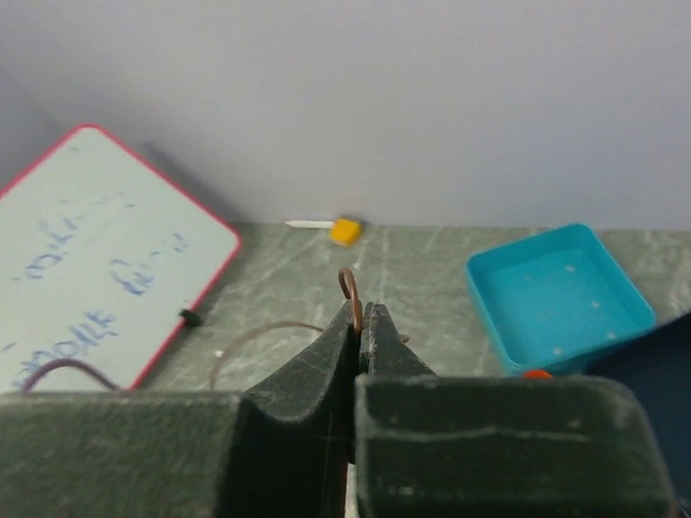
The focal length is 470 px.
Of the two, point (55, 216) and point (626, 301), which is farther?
point (55, 216)

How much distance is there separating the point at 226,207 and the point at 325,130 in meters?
0.30

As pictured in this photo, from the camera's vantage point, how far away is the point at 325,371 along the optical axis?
3.49 inches

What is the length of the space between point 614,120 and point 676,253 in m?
0.22

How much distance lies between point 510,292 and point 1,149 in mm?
819

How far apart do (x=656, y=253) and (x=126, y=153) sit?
2.659ft

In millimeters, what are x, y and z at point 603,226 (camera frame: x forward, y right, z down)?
(680, 392, -50)

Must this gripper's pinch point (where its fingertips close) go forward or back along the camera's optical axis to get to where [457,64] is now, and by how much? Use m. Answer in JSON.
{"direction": "forward", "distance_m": 0.412}

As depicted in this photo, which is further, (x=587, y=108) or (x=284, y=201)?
(x=284, y=201)

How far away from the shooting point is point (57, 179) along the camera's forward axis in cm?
70.6

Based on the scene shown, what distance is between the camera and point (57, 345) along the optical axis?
2.192ft

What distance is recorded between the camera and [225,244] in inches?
31.80

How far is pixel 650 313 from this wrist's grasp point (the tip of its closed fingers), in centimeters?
51.5

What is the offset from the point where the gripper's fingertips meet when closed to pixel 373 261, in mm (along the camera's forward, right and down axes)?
(617, 39, -14)

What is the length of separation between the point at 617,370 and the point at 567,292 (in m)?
0.12

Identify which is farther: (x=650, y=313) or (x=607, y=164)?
(x=607, y=164)

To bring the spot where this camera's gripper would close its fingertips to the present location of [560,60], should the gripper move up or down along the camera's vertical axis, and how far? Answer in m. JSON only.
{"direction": "up", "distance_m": 0.247}

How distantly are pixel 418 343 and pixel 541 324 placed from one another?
0.17m

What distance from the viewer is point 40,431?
33mm

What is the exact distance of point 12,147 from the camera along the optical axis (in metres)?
0.80

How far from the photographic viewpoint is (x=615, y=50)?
49.1cm

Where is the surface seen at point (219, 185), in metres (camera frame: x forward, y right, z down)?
(0.862, -0.224, -0.133)

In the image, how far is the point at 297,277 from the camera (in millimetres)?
788

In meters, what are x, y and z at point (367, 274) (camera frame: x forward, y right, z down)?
(0.751, 0.037, 0.025)

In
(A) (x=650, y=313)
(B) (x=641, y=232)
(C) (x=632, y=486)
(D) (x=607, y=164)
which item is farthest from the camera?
(B) (x=641, y=232)

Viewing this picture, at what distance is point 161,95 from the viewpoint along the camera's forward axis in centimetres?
73.8

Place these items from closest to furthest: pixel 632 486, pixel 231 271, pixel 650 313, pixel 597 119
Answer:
1. pixel 632 486
2. pixel 650 313
3. pixel 597 119
4. pixel 231 271
